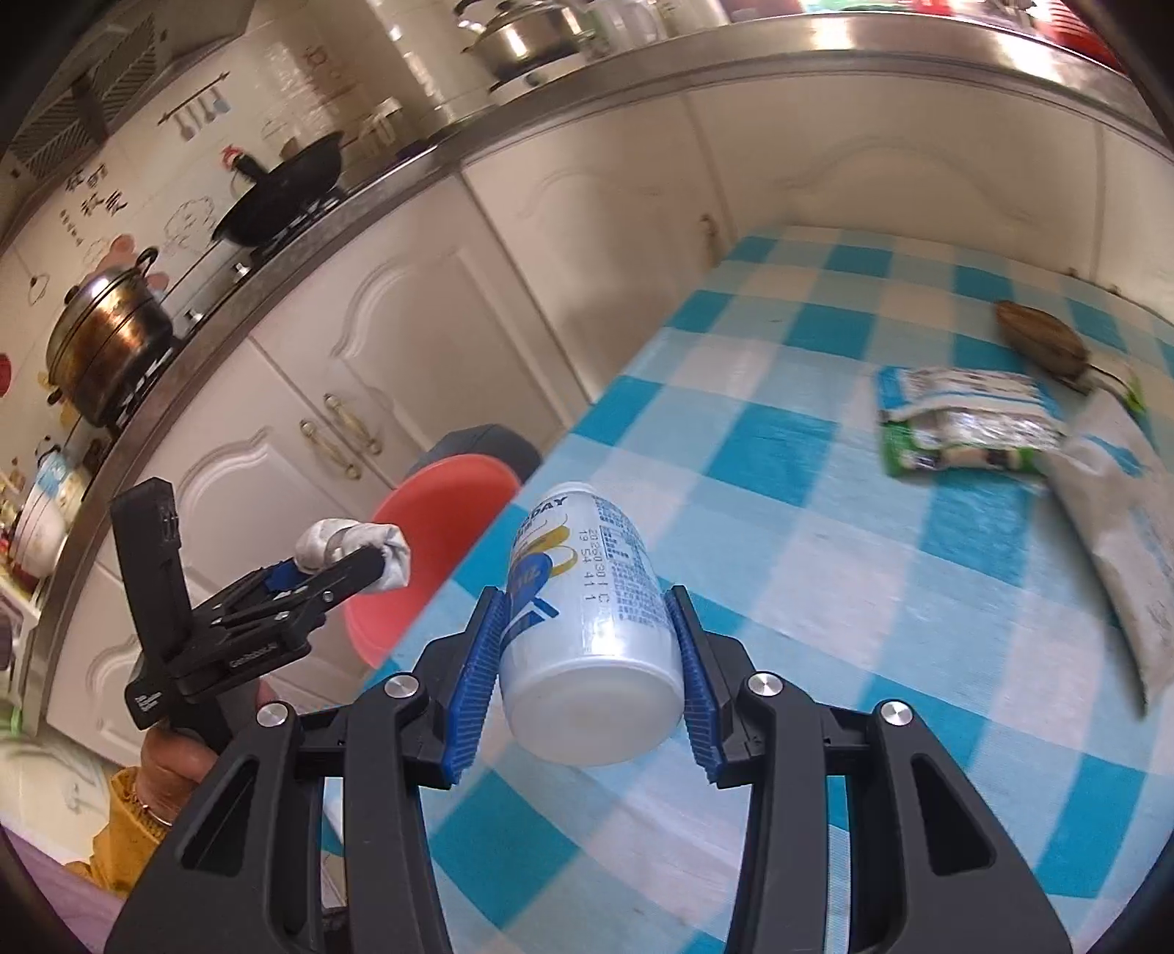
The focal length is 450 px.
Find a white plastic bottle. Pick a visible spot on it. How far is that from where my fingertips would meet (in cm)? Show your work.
Where the fingertips would meet: at (594, 612), depth ≈ 12.9 cm
White plastic bottle: at (593, 690), depth ≈ 8.6 cm
Ahead = object depth − fingertip depth = 8.6 − 12.9 = -4.3 cm
Right of the fingertips ≈ -0.1 cm
Down from the fingertips ≈ 0.5 cm
Straight-line distance = √(ahead² + right² + down²) = √((-4.3)² + (-0.1)² + 0.5²) = 4.3 cm
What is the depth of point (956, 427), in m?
0.16
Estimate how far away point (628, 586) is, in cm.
10.2
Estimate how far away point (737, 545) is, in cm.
19.1
